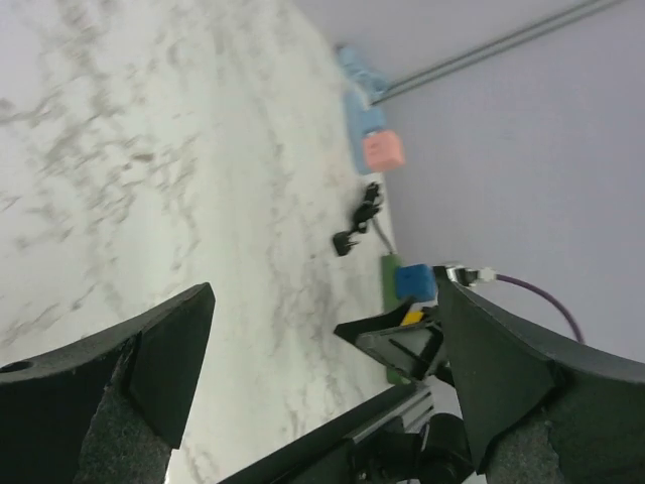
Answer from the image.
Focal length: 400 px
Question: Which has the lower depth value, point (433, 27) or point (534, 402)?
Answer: Point (534, 402).

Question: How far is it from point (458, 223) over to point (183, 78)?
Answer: 0.661 metres.

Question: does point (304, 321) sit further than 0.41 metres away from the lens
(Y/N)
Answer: Y.

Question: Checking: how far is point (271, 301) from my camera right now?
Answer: 0.479 metres.

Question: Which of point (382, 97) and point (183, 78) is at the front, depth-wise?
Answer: Point (183, 78).

